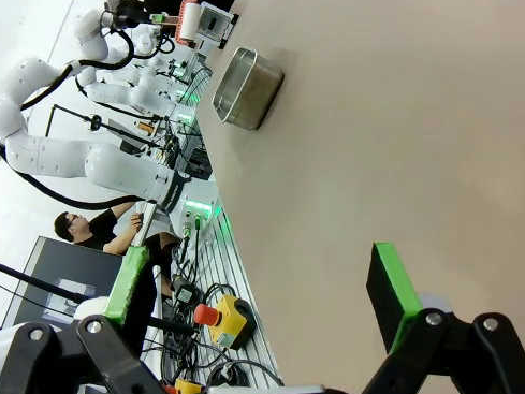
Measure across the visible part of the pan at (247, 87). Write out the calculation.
Real size: about 11.2 cm
Opposite edges: (230, 124), (263, 58)
Apparent size = sqrt((263 - 230)^2 + (124 - 58)^2) = 74 px
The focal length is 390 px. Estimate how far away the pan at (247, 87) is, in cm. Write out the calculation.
Distance = focal length * real size / apparent size = 390 * 11.2 / 74 = 59.0 cm
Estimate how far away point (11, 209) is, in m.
4.020
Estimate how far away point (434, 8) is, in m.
0.323
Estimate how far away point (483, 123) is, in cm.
23.1
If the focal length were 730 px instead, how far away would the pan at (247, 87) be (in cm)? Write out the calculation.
Distance = focal length * real size / apparent size = 730 * 11.2 / 74 = 110.5 cm
